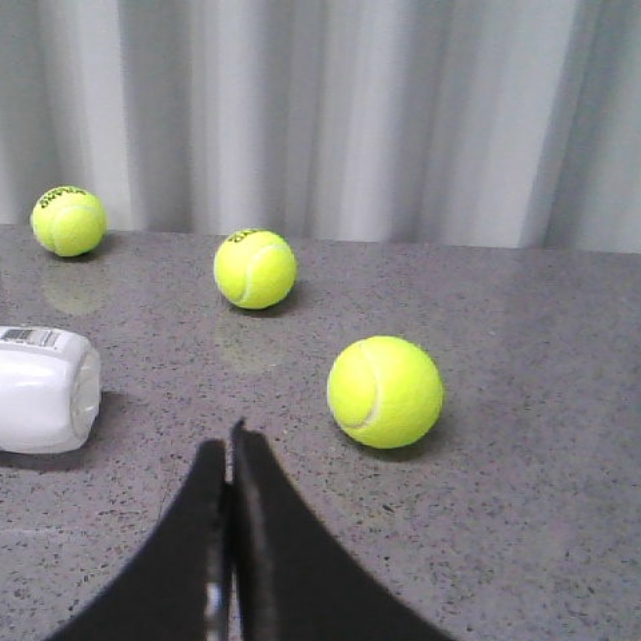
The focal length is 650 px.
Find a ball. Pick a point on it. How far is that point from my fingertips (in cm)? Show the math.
Where the fingertips would meet: pixel (234, 484), depth ≈ 11.7 cm
Ball: pixel (383, 383), depth ≈ 36.5 cm
Ahead = object depth − fingertip depth = 36.5 − 11.7 = 24.8 cm
Right of the fingertips ≈ 8.5 cm
Down from the fingertips ≈ 1.1 cm
Distance = √(ahead² + right² + down²) = √(24.8² + 8.5² + 1.1²) = 26.2 cm
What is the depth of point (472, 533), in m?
0.34
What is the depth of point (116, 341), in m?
0.51
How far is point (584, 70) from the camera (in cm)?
58.9
